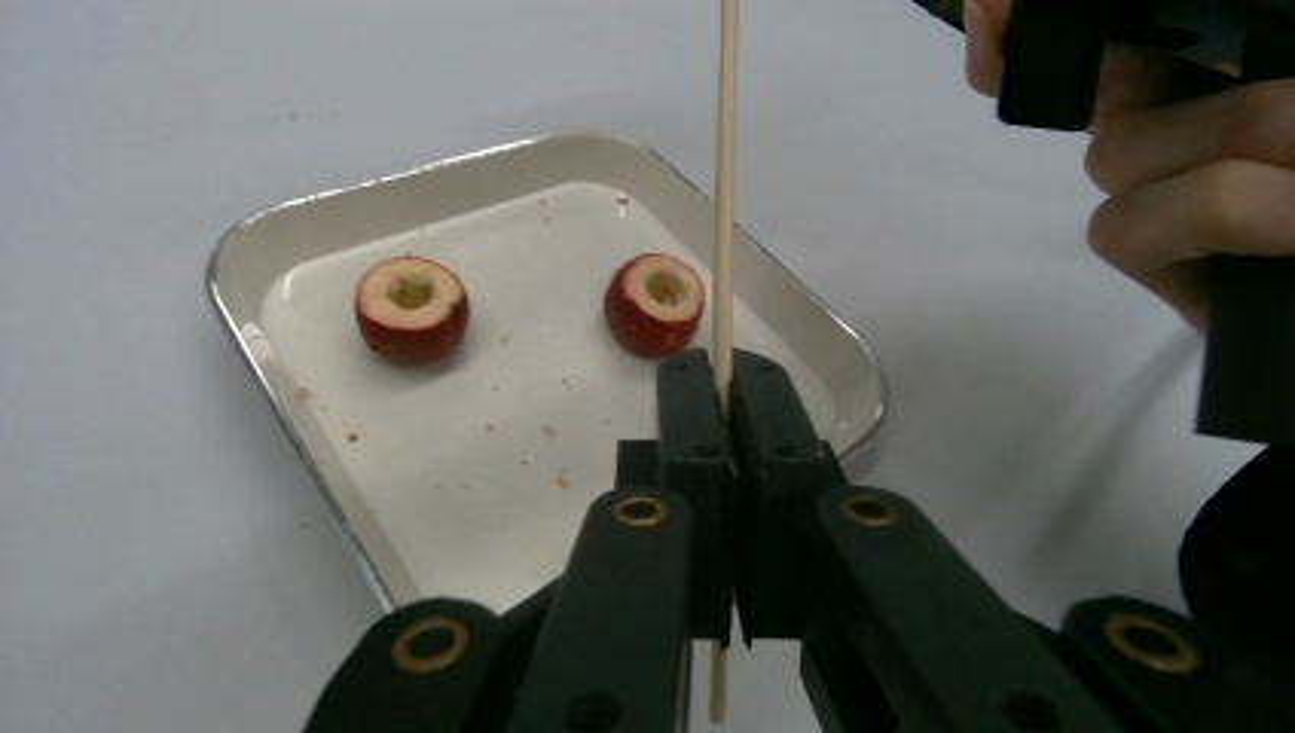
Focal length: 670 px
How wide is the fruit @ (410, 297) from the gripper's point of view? 3 cm
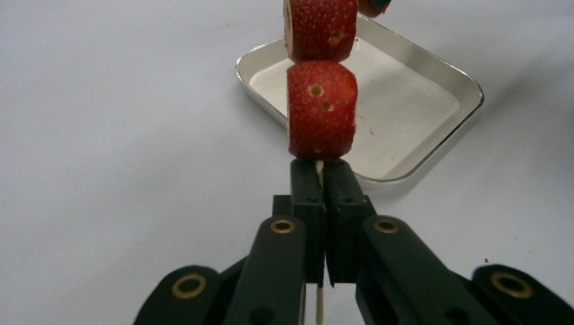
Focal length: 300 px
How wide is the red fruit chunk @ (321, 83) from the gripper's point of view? 2 cm
